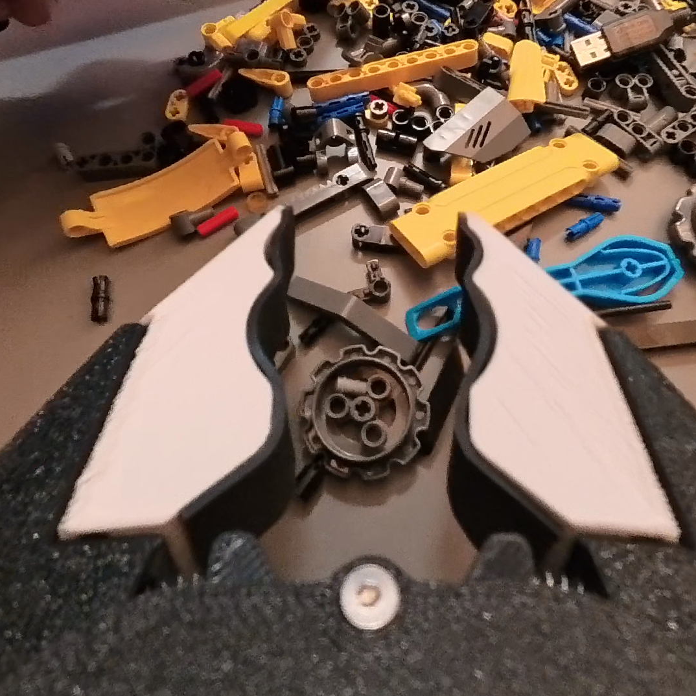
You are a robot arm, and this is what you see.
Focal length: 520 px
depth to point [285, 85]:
202 millimeters
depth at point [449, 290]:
171 millimeters
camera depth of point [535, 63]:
191 millimeters
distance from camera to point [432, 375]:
175 millimeters
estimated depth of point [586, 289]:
167 millimeters
